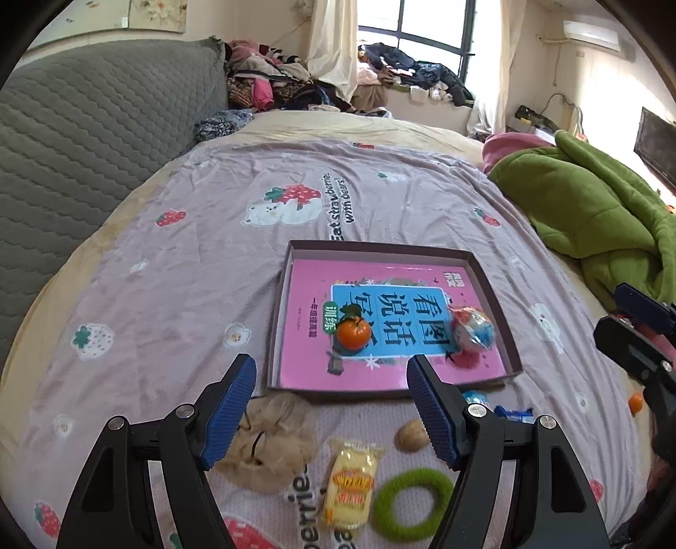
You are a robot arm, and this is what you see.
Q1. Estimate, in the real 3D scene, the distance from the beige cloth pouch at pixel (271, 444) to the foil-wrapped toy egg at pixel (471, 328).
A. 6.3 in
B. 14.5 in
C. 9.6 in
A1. C

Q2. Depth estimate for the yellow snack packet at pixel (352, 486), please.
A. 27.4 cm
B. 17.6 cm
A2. B

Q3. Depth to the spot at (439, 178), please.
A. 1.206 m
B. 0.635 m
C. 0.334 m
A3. B

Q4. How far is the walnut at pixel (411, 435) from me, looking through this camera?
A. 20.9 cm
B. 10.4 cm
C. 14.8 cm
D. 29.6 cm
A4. A

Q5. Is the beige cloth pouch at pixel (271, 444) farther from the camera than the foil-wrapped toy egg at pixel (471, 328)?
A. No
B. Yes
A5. A

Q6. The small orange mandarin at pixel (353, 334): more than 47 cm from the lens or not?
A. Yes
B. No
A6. B

